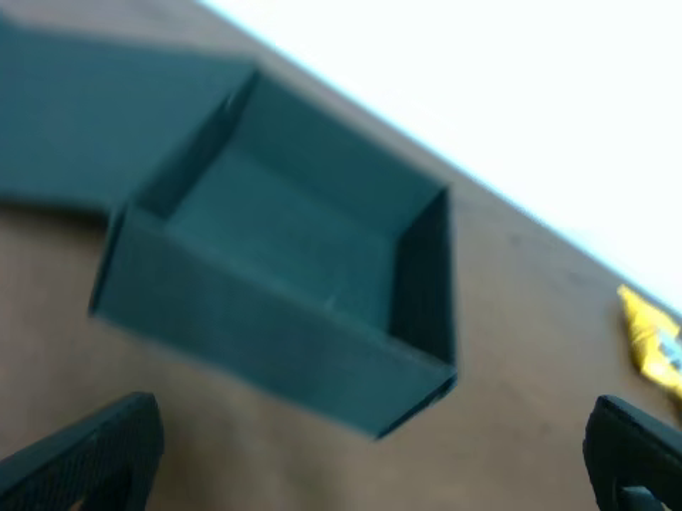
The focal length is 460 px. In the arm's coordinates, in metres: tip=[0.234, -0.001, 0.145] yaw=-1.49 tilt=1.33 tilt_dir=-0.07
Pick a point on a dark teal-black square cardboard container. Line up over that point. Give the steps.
Dark teal-black square cardboard container: pixel (267, 348)
Going straight down, the gripper lands: below the picture
Error right in the picture ≈ 0.014 m
Error up in the picture ≈ 0.099 m
Picture right, in the arm's axes = (cos(yaw), sin(yaw)) = (cos(-1.49), sin(-1.49)) = (0.081, -0.997)
Picture up, in the arm's axes = (-sin(yaw), cos(yaw)) = (0.997, 0.081)
Move = error right × picture right + error up × picture up = 0.014 × (0.081, -0.997) + 0.099 × (0.997, 0.081) = (0.100, -0.006) m
Goal = tip + move = (0.234, -0.001) + (0.100, -0.006) = (0.334, -0.007) m
Length of the move = √(0.100² + (-0.006)²) = 0.100 m
Lined up already (within 0.02 m)? 0.100 ≥ 0.02, so no
